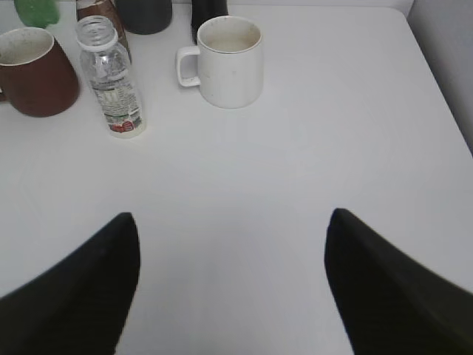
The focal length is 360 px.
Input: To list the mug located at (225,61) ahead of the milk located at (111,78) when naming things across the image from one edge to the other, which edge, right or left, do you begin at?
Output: Right
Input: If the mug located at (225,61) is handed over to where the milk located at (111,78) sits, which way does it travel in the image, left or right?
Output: Left
